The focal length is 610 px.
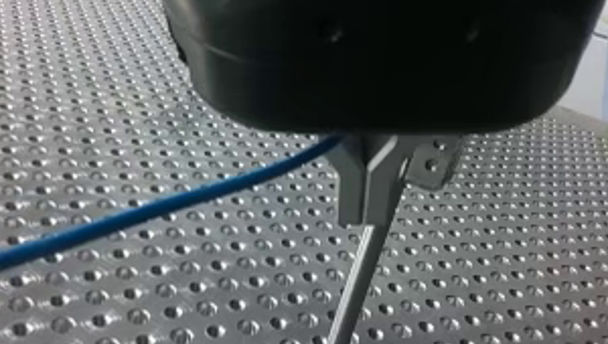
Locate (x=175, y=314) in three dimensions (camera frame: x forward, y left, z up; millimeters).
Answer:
(261, 54, -60)

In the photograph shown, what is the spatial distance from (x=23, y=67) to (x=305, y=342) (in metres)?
0.312

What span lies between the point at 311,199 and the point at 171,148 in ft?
0.309

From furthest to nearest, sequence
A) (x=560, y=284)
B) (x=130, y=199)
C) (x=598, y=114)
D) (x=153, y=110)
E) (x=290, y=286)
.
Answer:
(x=598, y=114)
(x=153, y=110)
(x=560, y=284)
(x=130, y=199)
(x=290, y=286)

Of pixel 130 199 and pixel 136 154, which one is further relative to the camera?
pixel 136 154

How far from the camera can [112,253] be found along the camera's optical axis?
0.927 ft

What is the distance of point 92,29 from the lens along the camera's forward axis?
1.815 ft

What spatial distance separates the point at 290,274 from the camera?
0.983 ft

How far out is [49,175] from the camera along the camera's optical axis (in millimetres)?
329

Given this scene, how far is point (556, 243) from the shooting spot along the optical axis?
39.5cm

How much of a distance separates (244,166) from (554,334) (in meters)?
0.201

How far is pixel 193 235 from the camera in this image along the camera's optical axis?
31.0 centimetres

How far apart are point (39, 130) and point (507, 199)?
313mm

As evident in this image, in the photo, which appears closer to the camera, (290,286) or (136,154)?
(290,286)

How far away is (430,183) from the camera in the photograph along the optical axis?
0.174 meters

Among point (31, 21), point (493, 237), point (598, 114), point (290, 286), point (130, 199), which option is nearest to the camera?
point (290, 286)

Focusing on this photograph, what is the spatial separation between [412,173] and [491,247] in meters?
0.218

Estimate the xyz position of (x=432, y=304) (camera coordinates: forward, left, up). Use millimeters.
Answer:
(308, -65, -67)

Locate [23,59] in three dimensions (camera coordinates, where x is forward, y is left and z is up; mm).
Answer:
(458, 205, 82)

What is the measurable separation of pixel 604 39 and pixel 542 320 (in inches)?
34.41

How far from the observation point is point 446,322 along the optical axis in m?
0.297

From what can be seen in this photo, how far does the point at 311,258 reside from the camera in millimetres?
315
